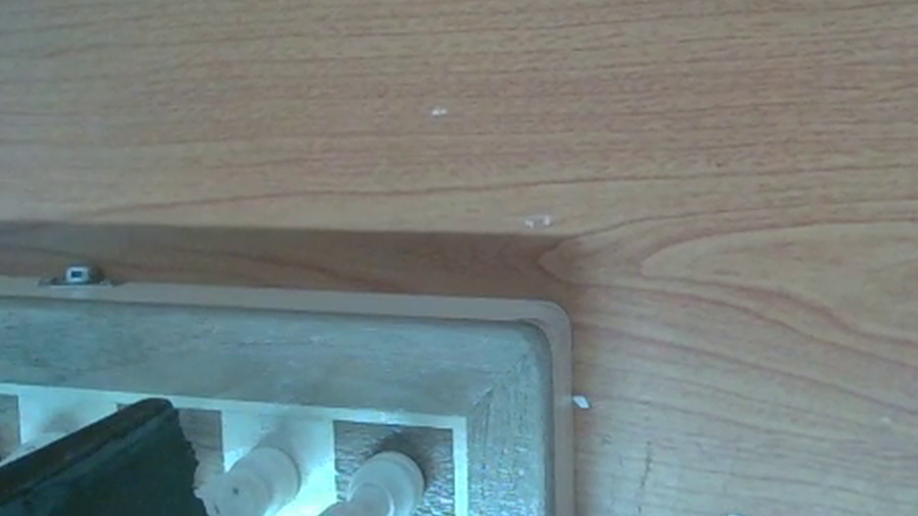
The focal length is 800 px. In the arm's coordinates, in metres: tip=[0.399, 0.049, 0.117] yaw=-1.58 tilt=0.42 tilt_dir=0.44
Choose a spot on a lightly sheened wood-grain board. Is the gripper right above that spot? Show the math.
Lightly sheened wood-grain board: pixel (763, 27)
Going straight down, the gripper lands at: (665, 286)
Error right in the image ≈ 0.022 m
Error up in the image ≈ 0.063 m
Image right, in the arm's axes = (cos(yaw), sin(yaw)) = (cos(-1.58), sin(-1.58)) = (-0.009, -1.000)
Image up, in the arm's axes = (-sin(yaw), cos(yaw)) = (1.000, -0.009)
Move = error right × image right + error up × image up = 0.022 × (-0.009, -1.000) + 0.063 × (1.000, -0.009) = (0.063, -0.023) m
New position = tip + move = (0.399, 0.049) + (0.063, -0.023) = (0.462, 0.026) m
Distance to move = √(0.063² + (-0.023)²) = 0.067 m
Lined up (within 0.02 m)? 0.067 ≥ 0.02, so no
